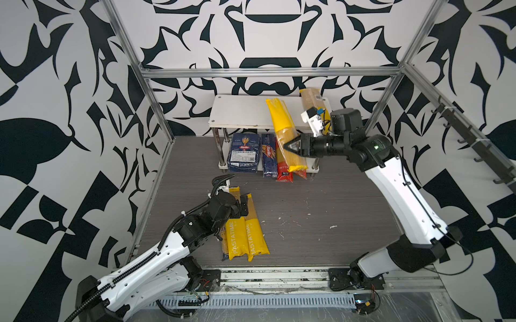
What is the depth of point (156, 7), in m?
0.77
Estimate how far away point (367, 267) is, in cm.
62.0
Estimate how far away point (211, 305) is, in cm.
70.5
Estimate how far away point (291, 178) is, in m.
0.95
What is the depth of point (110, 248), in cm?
77.4
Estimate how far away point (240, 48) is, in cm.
88.2
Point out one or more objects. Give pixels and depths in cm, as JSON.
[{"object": "dark blue Barilla pasta bag", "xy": [243, 148], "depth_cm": 99.6}, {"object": "small circuit board", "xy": [365, 302], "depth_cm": 71.2}, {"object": "white slotted cable duct", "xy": [206, 301], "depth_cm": 70.9}]
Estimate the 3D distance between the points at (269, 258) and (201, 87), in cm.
85.8
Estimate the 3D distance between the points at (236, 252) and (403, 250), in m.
0.55
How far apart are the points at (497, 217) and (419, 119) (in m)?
0.43
